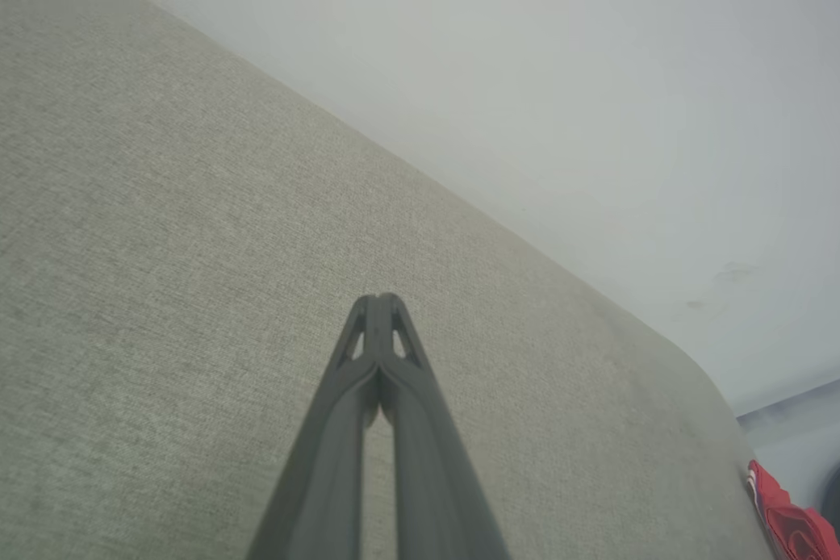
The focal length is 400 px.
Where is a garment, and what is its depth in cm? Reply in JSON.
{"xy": [794, 533], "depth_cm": 37.2}
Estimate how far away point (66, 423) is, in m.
0.14
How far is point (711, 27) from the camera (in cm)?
48.7
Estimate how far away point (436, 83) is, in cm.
56.7
